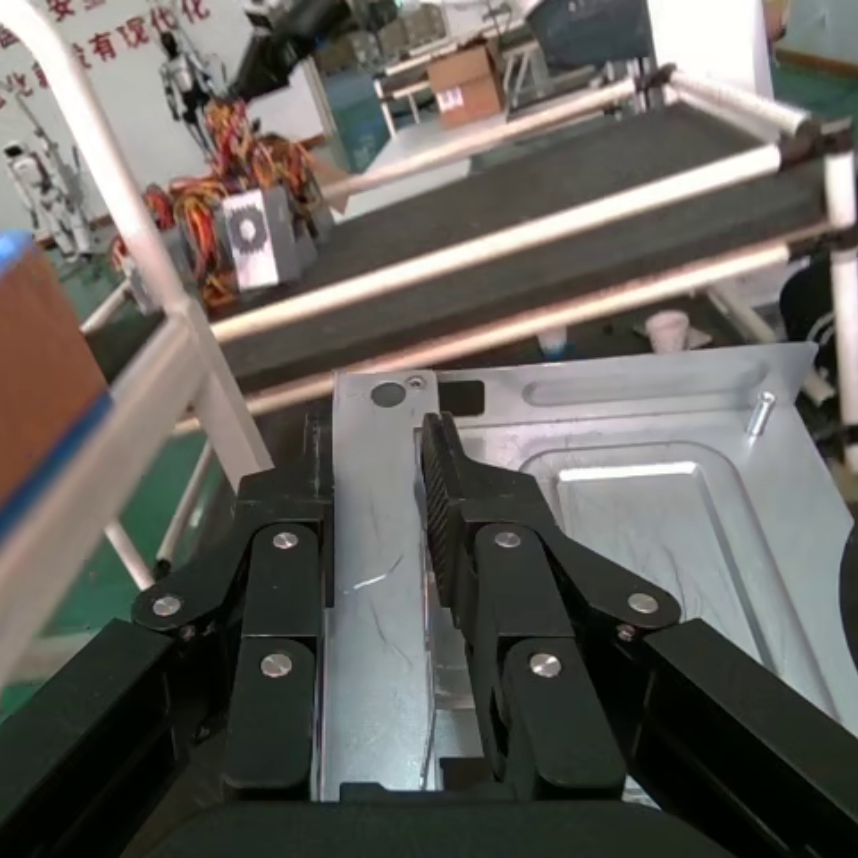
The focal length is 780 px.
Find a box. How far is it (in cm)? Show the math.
Pixel: (462, 75)
Edge pixels: (435, 95), (495, 78)
Size in the image = √((495 − 435)² + (95 − 78)²) = 62 px
Physical size ≈ 27.1 cm
Depth = focal length × physical size ÷ size in the image = 780 × 27.1 ÷ 62 = 340.9 cm
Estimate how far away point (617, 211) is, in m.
0.905
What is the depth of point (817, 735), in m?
0.085
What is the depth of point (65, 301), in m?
0.367
